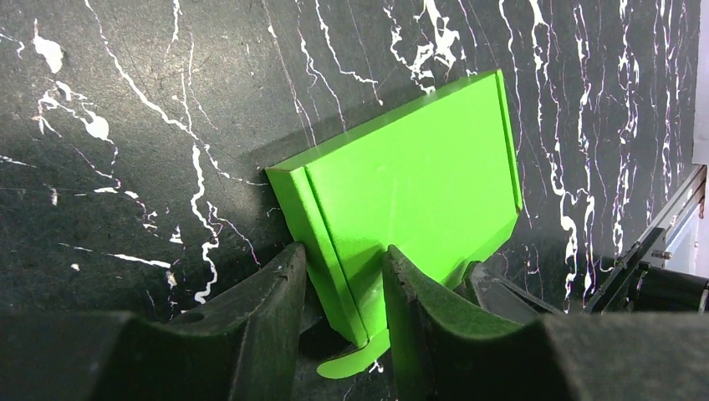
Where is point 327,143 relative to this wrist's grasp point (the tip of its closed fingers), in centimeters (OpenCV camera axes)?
(-0.6, -4.3, 0.1)

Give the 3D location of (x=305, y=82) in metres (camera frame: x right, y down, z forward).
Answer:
(-0.017, -0.049, 0.147)

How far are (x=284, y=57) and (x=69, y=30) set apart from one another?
0.221 ft

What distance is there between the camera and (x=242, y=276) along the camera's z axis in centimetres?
14.1

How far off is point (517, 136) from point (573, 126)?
85 millimetres

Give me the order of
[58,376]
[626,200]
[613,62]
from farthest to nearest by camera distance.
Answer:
[626,200] > [613,62] > [58,376]

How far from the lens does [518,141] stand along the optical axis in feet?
0.804

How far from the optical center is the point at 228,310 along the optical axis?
0.250ft

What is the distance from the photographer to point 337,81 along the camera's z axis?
0.155m

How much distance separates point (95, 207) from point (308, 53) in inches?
3.73

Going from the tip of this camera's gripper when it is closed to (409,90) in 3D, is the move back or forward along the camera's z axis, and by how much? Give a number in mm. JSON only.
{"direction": "forward", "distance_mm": 31}

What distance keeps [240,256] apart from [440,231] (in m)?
0.088

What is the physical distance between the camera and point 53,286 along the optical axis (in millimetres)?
107

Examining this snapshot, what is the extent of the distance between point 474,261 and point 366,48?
0.374 ft

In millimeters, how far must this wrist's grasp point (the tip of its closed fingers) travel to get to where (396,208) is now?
28

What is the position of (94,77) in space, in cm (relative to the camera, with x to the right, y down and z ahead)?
(-7.5, -3.8, 10.6)

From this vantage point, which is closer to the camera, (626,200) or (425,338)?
(425,338)

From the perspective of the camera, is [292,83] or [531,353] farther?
[292,83]

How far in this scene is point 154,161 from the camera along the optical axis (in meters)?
0.118

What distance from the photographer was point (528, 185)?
0.261 metres

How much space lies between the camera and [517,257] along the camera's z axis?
26.4 centimetres

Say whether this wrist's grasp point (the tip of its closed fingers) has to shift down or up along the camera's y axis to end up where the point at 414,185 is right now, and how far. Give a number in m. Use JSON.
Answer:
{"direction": "up", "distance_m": 0.026}

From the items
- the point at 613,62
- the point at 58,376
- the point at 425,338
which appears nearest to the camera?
the point at 58,376

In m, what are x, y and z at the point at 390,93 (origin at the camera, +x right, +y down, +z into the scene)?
(0.020, -0.053, 0.174)

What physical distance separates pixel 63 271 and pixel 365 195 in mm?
101

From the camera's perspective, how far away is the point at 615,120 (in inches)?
13.38

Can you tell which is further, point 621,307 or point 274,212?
point 621,307
